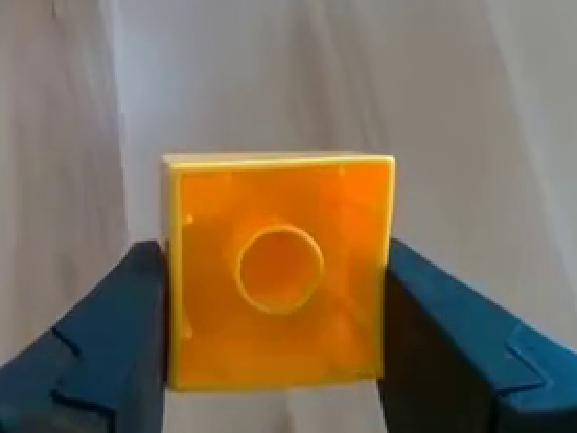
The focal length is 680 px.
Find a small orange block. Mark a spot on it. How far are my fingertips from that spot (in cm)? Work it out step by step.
Where the fingertips would meet: at (265, 273), depth: about 10.9 cm
Small orange block: at (277, 214), depth: about 9.4 cm
Forward = object depth - fingertip depth = 9.4 - 10.9 = -1.5 cm
Right of the fingertips: about 0.0 cm
Down from the fingertips: about -1.1 cm
Distance = sqrt(forward^2 + right^2 + down^2) = sqrt((-1.5)^2 + 0.0^2 + (-1.1)^2) = 1.9 cm
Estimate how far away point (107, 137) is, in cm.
22.3
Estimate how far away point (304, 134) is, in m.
0.224
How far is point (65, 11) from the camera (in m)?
0.240
